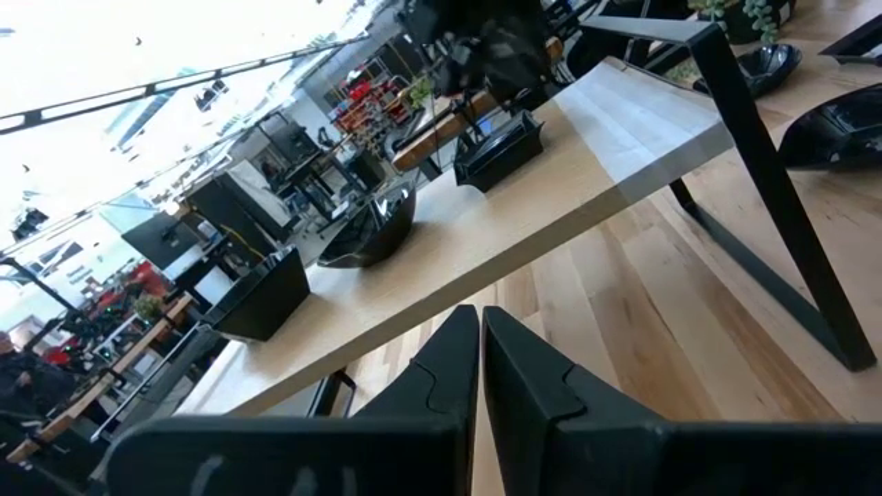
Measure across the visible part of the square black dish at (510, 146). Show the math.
True size ~ 6.3 cm
Edges: (457, 180), (541, 128)
Apparent size = sqrt((541 - 457)**2 + (180 - 128)**2) = 99 px
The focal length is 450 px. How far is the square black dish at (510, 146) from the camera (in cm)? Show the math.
Depth = focal length * true size / apparent size = 450 * 6.3 / 99 = 28.6 cm
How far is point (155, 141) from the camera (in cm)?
313.3
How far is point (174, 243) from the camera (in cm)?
316.3
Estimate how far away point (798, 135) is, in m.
0.344
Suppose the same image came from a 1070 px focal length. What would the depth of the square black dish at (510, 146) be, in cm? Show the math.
Depth = focal length * true size / apparent size = 1070 * 6.3 / 99 = 68.1 cm
